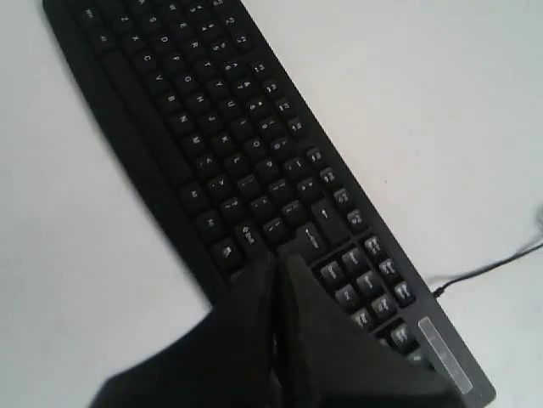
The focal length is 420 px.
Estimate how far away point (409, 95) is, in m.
0.370
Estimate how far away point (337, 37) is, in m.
0.377
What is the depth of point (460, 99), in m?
0.377
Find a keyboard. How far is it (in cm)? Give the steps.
Location: (225, 152)
Opposite edges: (180, 258), (339, 154)
Size in the image = √((339 - 180)² + (258 - 154)²) = 190 px
True size ≈ 13.9 cm
Distance = focal length · true size / size in the image = 420 · 13.9 / 190 = 30.7 cm
